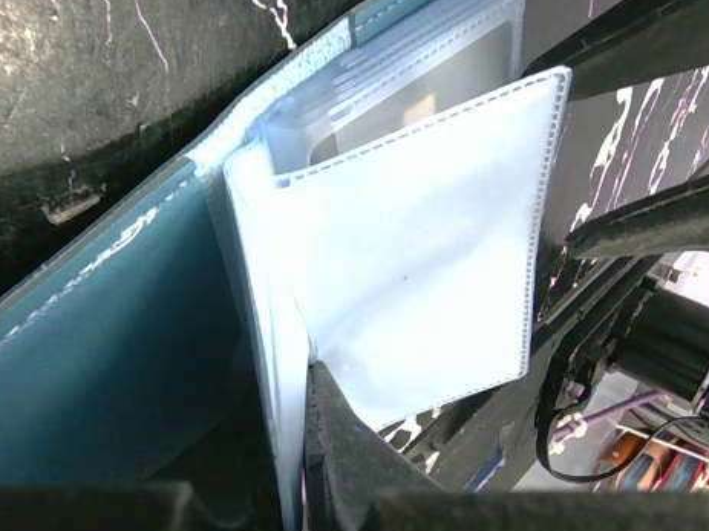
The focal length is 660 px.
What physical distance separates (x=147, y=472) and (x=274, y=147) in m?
0.060

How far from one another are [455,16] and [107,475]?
0.103 m

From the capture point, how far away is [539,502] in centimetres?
3.3

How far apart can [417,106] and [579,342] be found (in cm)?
29.0

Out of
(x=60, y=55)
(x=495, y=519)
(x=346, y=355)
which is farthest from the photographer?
(x=346, y=355)

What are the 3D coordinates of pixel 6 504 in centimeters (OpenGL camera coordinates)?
(-1.7, -1.2, -3.1)

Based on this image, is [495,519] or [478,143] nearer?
[495,519]

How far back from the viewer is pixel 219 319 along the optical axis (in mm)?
111

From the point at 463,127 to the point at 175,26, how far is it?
47 millimetres

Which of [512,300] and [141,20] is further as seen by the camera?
[512,300]

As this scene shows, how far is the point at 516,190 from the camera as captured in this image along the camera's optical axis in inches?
4.87

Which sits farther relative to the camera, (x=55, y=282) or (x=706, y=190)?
(x=706, y=190)

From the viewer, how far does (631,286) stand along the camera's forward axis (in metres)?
0.429

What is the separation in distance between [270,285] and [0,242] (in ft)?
0.125

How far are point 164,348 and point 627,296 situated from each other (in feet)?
1.241

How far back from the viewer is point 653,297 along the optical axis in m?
0.434

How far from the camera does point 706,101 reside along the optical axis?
39.9 centimetres

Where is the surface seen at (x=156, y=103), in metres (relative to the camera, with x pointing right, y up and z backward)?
(-0.029, 0.023, -0.094)

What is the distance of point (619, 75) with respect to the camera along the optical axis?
0.147 metres

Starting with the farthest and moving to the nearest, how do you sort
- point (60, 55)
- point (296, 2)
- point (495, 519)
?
point (296, 2) > point (60, 55) > point (495, 519)

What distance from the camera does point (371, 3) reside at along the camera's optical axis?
12.1 centimetres

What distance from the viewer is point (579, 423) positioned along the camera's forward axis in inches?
19.47

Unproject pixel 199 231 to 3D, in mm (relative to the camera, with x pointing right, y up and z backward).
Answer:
(-23, 5, -98)
